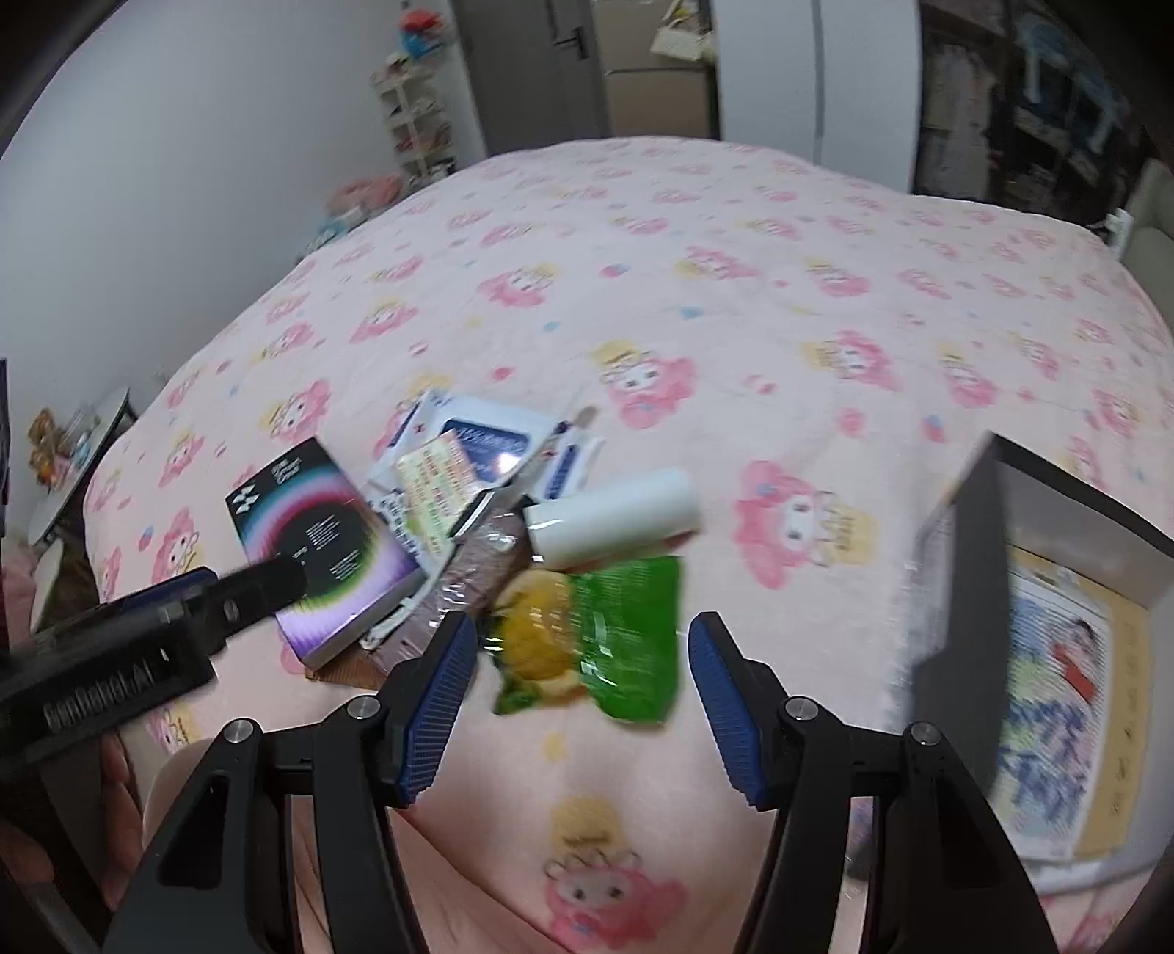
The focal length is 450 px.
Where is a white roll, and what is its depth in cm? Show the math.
Pixel: (629, 514)
Endpoints: (531, 542), (696, 496)
Span in the image = √((696 - 531)² + (542 - 496)²) = 171 px
Real span ≈ 9.9 cm
Distance = focal length · real span / span in the image = 450 · 9.9 / 171 = 26.1 cm
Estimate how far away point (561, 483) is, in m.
0.311
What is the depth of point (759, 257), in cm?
46.2
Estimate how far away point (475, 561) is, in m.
0.262
